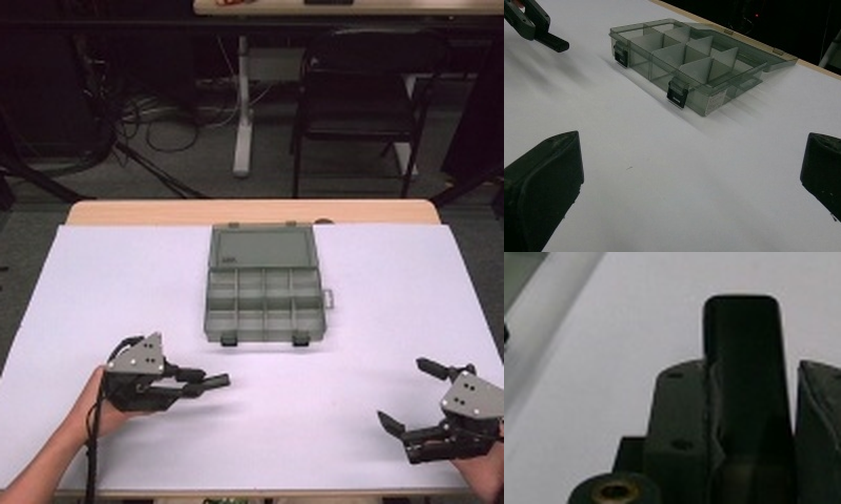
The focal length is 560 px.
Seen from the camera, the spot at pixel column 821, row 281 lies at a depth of 211mm.
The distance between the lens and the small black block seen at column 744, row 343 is 110mm.
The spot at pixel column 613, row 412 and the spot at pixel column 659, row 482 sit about 100mm from each other.
